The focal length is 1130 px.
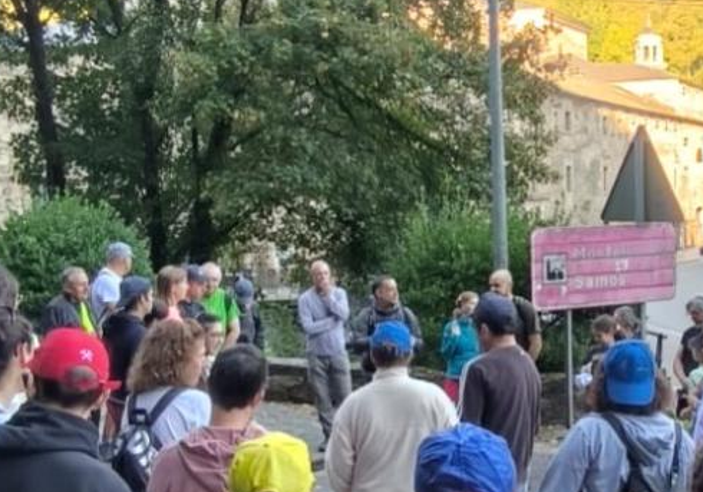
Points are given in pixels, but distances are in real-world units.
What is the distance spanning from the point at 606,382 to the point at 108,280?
22.2ft

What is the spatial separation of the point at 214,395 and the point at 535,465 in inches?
283

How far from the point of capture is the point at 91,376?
9.93 ft

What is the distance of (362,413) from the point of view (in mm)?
4811

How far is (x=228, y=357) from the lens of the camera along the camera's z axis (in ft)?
13.4

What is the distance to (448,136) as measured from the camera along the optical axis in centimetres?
2378

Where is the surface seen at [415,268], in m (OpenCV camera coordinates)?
(0.84, 0.30, 14.95)

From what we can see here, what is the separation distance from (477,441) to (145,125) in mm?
23048

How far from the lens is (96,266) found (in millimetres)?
16170

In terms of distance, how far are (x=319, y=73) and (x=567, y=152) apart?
57.1 meters

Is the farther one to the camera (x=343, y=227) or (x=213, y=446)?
(x=343, y=227)

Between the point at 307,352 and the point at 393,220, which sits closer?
the point at 307,352

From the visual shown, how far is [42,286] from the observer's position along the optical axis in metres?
15.9

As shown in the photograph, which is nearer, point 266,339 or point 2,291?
point 2,291

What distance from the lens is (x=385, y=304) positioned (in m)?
10.1

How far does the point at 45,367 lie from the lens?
301 cm

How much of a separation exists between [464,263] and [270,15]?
986 cm

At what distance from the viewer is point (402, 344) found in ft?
16.4

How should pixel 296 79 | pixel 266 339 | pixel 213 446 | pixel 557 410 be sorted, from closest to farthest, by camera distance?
pixel 213 446 → pixel 557 410 → pixel 266 339 → pixel 296 79

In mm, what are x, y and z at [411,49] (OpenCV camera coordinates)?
(1169, -3681, 22028)

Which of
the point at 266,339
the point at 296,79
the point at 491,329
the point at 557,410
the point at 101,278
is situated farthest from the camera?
the point at 296,79

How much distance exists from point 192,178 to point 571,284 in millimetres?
15612

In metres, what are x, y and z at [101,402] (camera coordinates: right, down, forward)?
(-0.68, 0.44, 3.23)
